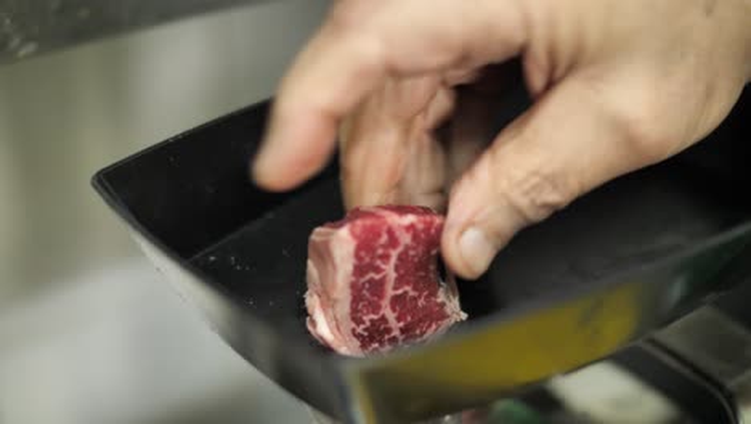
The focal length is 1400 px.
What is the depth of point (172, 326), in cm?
47.4
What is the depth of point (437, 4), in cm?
34.2
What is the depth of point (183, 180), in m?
0.402
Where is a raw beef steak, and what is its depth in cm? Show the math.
Pixel: (379, 280)
Edge pixels: (315, 336), (442, 225)
Apparent span = √((442 - 315)² + (336 - 225)²) = 169 px
Real span ≈ 4.4 cm
Distance from the camera = focal length × real span / apparent span = 1400 × 4.4 / 169 = 36.4 cm
